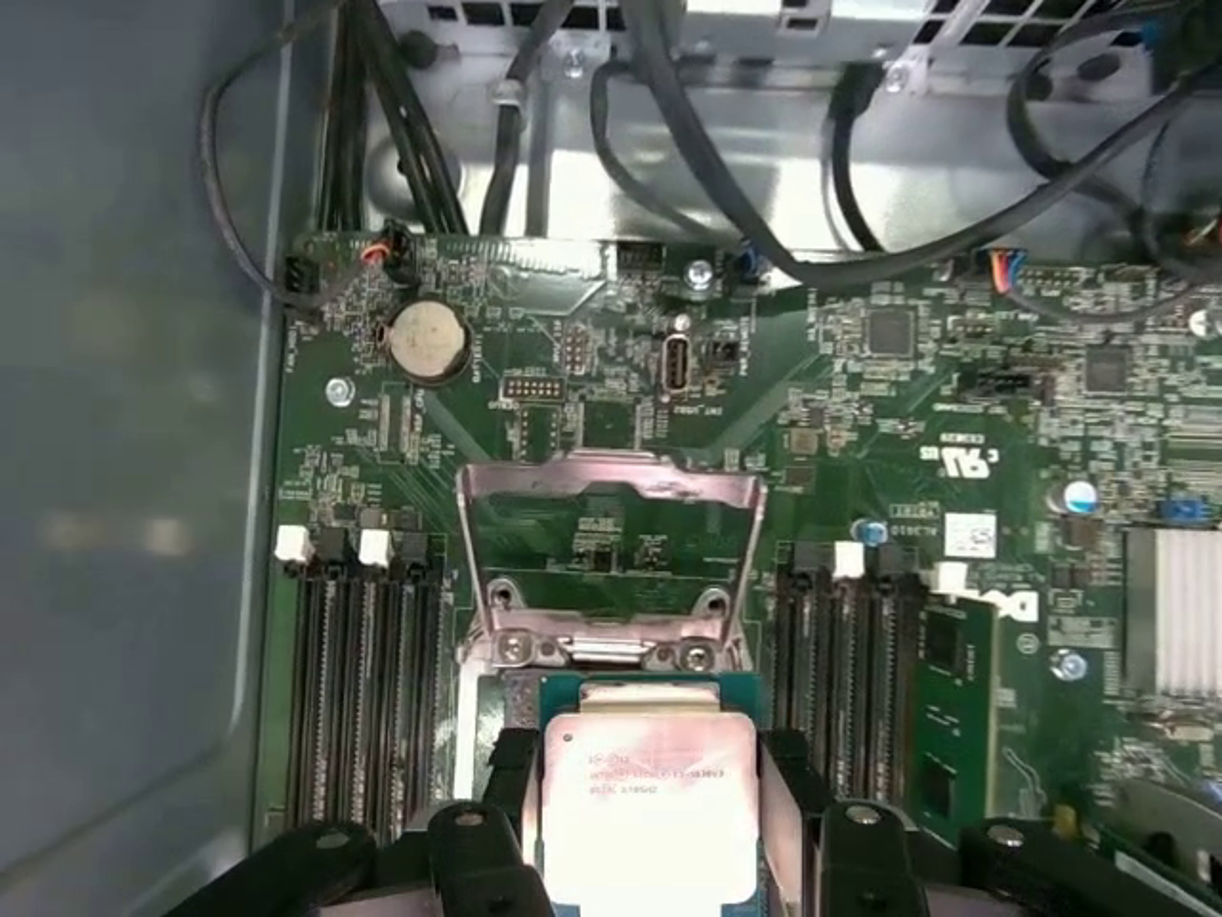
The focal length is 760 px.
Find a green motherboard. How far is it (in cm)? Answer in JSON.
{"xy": [961, 457], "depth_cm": 19.9}
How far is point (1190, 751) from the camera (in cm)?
19.4
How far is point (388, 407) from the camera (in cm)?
20.2
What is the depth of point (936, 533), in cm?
19.8
